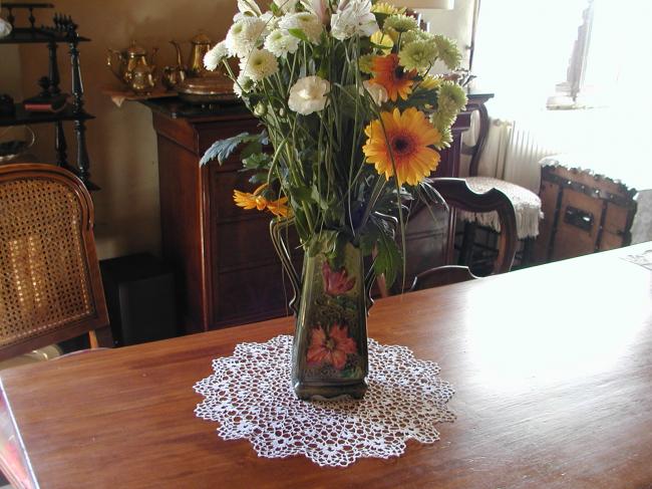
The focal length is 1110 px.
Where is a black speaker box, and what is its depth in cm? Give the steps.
Location: (139, 298)
Opposite edges: (127, 256), (150, 340)
Span in the image = √((150 − 127)² + (340 − 256)²) = 87 px
Real span ≈ 31.6 cm
Depth = focal length × real span / span in the image = 1110 × 31.6 / 87 = 403.2 cm
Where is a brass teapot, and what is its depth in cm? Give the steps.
Location: (130, 63)
Opposite edges: (106, 63), (153, 64)
Span in the image = √((153 − 106)² + (64 − 63)²) = 47 px
Real span ≈ 17.0 cm
Depth = focal length × real span / span in the image = 1110 × 17.0 / 47 = 401.5 cm
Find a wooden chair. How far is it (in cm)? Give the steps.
Location: (510, 189)
Opposite edges: (469, 104), (522, 263)
Span in the image = √((522 − 469)² + (263 − 104)²) = 168 px
Real span ≈ 68.2 cm
Depth = focal length × real span / span in the image = 1110 × 68.2 / 168 = 450.6 cm
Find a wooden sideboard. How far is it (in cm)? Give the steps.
Location: (236, 234)
Opposite edges: (160, 207), (449, 252)
Span in the image = √((449 − 160)² + (252 − 207)²) = 292 px
Real span ≈ 106.1 cm
Depth = focal length × real span / span in the image = 1110 × 106.1 / 292 = 403.3 cm
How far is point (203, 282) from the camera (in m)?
4.017
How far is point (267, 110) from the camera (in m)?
2.501
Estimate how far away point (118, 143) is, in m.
4.198
